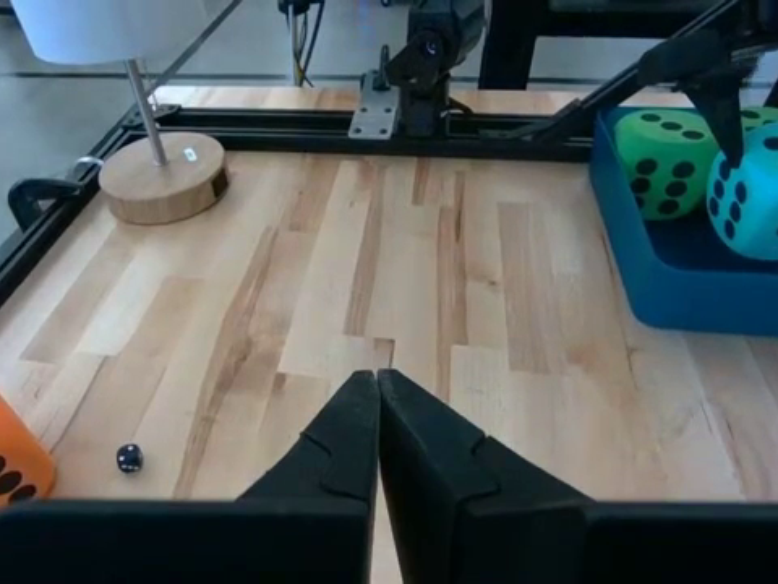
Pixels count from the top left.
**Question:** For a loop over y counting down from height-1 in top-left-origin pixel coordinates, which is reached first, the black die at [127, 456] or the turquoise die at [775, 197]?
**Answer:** the black die

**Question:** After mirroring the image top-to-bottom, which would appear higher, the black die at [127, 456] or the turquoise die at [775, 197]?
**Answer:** the black die

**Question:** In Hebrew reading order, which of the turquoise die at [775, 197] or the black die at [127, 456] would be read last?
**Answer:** the black die

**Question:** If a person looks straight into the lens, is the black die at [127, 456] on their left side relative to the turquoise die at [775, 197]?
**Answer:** no

